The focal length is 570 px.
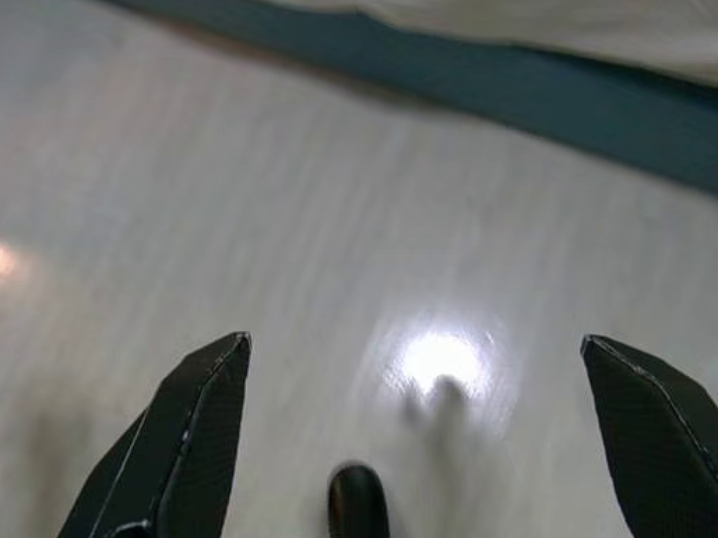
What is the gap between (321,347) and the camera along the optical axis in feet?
2.225

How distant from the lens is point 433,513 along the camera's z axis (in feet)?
2.071

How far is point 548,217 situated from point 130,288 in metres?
0.523

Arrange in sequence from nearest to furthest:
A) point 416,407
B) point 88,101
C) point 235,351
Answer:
1. point 235,351
2. point 416,407
3. point 88,101

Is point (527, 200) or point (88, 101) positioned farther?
point (88, 101)

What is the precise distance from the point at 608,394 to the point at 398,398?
22.52 inches

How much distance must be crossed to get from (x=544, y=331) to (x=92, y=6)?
81.8 cm

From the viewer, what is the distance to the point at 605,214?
0.663m

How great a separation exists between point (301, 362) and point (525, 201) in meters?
0.332

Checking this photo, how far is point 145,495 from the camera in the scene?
0.226ft

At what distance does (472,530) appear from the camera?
62.1cm

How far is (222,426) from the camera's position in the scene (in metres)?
0.091

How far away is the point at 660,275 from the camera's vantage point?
2.111ft

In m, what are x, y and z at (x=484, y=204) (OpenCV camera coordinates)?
(0.151, -0.077, 0.680)

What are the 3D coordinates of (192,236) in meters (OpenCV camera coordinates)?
(-0.212, -0.040, 0.724)

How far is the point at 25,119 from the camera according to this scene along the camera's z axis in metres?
0.855

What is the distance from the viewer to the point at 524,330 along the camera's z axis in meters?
0.651

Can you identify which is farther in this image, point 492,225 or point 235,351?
point 492,225

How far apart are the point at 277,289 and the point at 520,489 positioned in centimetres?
36.2

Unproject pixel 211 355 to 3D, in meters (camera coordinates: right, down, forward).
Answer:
(-0.025, 0.015, 0.095)

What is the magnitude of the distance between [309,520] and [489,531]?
20.2 centimetres

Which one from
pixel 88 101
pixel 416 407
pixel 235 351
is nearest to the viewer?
pixel 235 351
